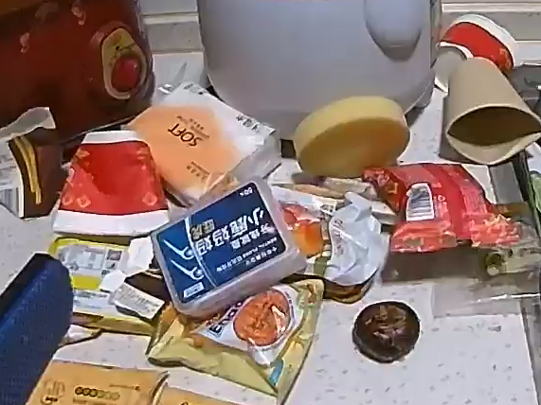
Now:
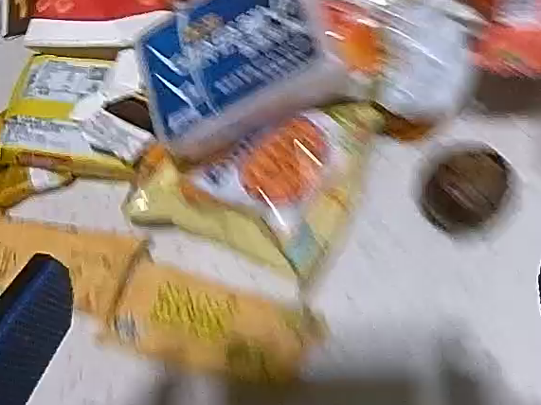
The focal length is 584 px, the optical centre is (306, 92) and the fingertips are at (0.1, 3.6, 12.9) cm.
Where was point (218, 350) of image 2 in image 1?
out of view
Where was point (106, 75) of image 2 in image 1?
[121, 256]
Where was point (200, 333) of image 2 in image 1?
out of view
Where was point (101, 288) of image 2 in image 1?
out of view
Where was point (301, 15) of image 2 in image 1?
[271, 220]
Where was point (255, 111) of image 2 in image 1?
[242, 285]
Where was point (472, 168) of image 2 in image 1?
[391, 317]
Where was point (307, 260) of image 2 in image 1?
[283, 383]
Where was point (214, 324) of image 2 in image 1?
out of view
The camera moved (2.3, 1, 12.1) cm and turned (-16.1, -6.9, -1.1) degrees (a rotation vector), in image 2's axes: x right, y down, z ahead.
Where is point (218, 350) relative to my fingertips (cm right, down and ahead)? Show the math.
Match in image 1: out of view, so can't triangulate
Depth by eye ≈ 21.0 cm
Right of the camera ≈ -3.4 cm
Down from the camera ≈ 10.1 cm
Offset = (right, down, depth) - fingertips = (-3.4, 10.1, 21.0) - (0.1, 3.6, 12.9) = (-3.5, 6.5, 8.1) cm
Would closing now pinch that exact spot? no
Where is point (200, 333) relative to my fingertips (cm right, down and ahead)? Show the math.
Match in image 1: out of view, so can't triangulate
Depth by eye ≈ 21.4 cm
Right of the camera ≈ -4.2 cm
Down from the camera ≈ 9.5 cm
Offset = (right, down, depth) - fingertips = (-4.2, 9.5, 21.4) - (0.1, 3.6, 12.9) = (-4.3, 5.9, 8.5) cm
Would closing now pinch that exact spot? no
